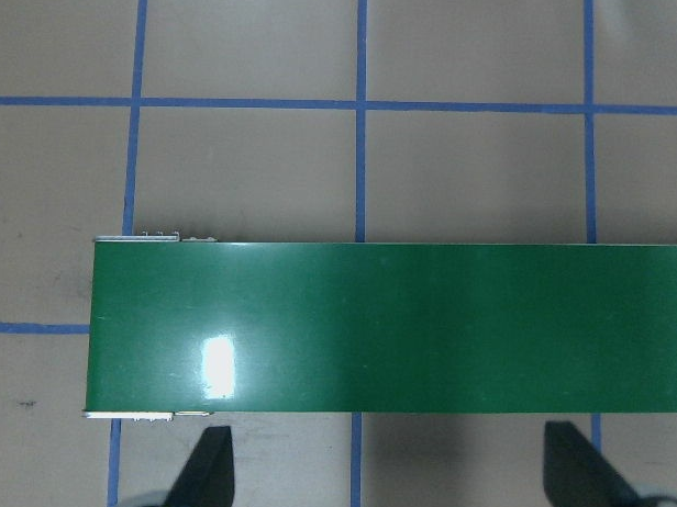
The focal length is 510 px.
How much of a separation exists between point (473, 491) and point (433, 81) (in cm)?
42.5

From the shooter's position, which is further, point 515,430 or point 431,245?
point 515,430

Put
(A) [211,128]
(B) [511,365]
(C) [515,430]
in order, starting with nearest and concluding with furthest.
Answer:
(B) [511,365] → (C) [515,430] → (A) [211,128]

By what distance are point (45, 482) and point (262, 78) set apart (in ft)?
1.539

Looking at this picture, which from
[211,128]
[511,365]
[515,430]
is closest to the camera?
[511,365]

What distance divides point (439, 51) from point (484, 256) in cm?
24.2

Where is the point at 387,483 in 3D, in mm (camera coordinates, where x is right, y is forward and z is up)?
(49, 507, -229)

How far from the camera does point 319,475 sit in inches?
20.02

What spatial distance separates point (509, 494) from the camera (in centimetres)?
50.4

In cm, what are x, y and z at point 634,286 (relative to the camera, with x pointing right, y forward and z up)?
(26.7, 45.2, -3.0)

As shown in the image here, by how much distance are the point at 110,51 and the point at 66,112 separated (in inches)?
3.22

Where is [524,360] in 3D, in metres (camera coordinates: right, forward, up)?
(0.165, 0.447, -0.095)

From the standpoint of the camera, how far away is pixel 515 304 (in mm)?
452

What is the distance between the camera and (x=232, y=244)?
46.0 cm

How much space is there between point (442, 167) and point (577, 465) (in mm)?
440

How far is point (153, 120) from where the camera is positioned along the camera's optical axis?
544 mm

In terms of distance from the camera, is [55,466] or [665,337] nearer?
[665,337]

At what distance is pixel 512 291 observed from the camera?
453 mm

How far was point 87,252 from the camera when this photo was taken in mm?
532

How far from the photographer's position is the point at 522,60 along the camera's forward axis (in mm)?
545

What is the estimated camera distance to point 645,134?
1.758ft

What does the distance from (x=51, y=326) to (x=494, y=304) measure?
441mm

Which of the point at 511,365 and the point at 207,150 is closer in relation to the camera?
the point at 511,365
